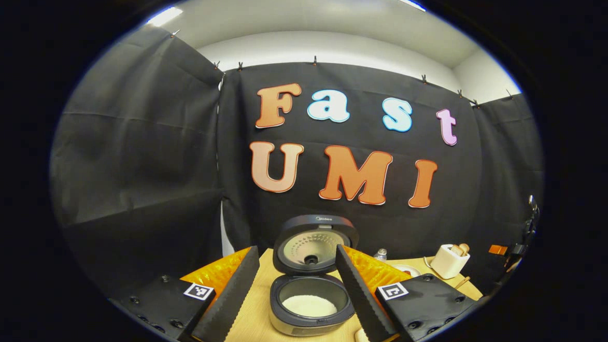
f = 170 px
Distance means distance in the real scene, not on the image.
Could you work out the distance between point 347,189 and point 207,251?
I get 94.8 centimeters.
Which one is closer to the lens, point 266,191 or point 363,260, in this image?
Point 363,260 is in front.
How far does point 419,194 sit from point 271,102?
Somewhere around 104.5 centimeters.
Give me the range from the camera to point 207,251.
It's about 79.8 centimeters away.
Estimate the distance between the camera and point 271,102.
Its depth is about 90.4 centimeters.
